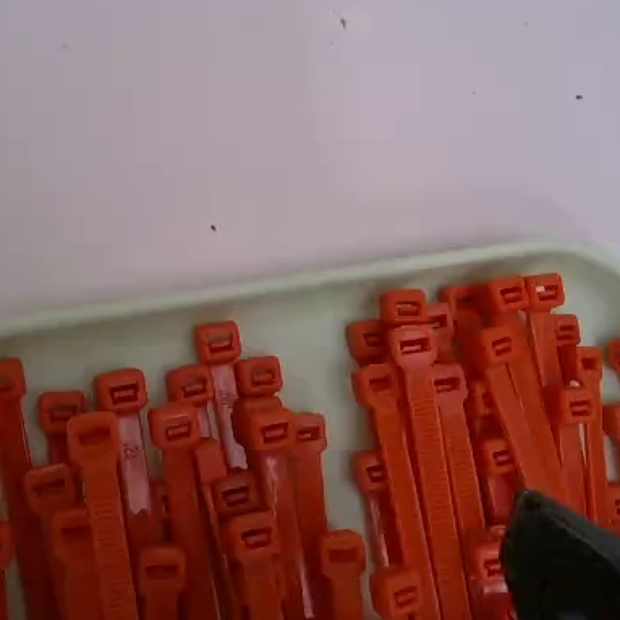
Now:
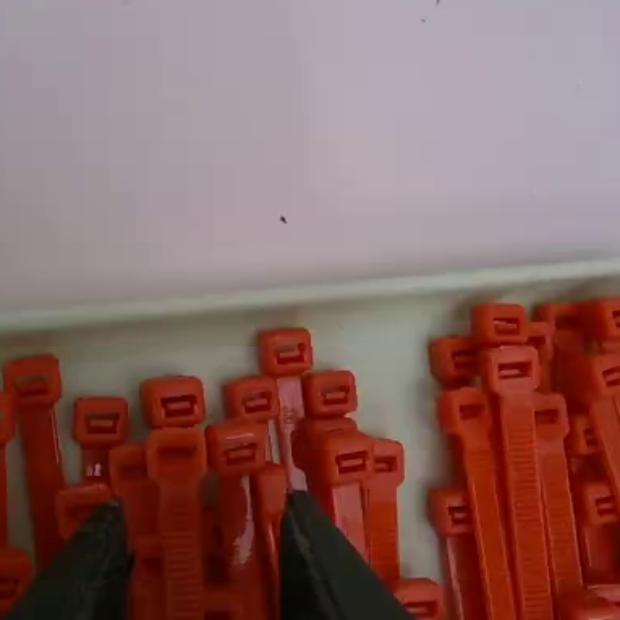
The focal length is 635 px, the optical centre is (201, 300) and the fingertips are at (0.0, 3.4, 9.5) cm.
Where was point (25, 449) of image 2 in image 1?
out of view
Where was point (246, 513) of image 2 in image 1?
[190, 482]
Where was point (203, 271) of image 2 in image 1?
[146, 277]
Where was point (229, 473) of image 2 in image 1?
[169, 448]
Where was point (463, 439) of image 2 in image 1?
[375, 408]
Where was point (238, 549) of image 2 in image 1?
[184, 512]
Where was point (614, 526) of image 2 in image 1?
[511, 475]
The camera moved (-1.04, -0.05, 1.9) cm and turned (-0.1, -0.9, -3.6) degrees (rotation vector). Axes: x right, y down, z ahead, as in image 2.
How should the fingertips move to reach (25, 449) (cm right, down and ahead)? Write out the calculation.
Match in image 1: out of view, so can't triangulate
Estimated depth ≈ 10.6 cm
Right of the camera = (x - centre x) × depth / focal length = (25 - 201) × 10.6 / 635 = -2.9 cm
Down from the camera = (y - centre y) × depth / focal length = (449 - 300) × 10.6 / 635 = 2.5 cm
Offset = (right, down, depth) - fingertips = (-2.9, 2.5, 10.6) - (0.0, 3.4, 9.5) = (-2.9, -0.9, 1.1) cm
Between the fingers? maybe
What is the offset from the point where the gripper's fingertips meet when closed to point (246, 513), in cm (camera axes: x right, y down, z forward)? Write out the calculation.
Match in image 1: (190, 482)
Lens distortion: small
With the camera's turn undone = (190, 482) rotated by (0.1, 0.9, 3.6) degrees = (189, 480)
Parallax in x = 189 - 246 = -57 px
Pixels from centre = 189 - 201 = -12 px
Depth = (focal length × move right - pixels from centre × move ahead) / parallax = (635 × (-1.04) - (-12) × 1.9) / (-57) = (-660.4 - (-22.8)) / (-57) = -637.6 / (-57) = 11.2 cm
Right of the camera = (x - centre x) × depth / focal length = (246 - 201) × 11.2 / 635 = 0.8 cm
Down from the camera = (y - centre y) × depth / focal length = (513 - 300) × 11.2 / 635 = 3.8 cm
Offset = (right, down, depth) - fingertips = (0.8, 3.8, 11.2) - (0.0, 3.4, 9.5) = (0.8, 0.4, 1.7) cm
Between the fingers? maybe
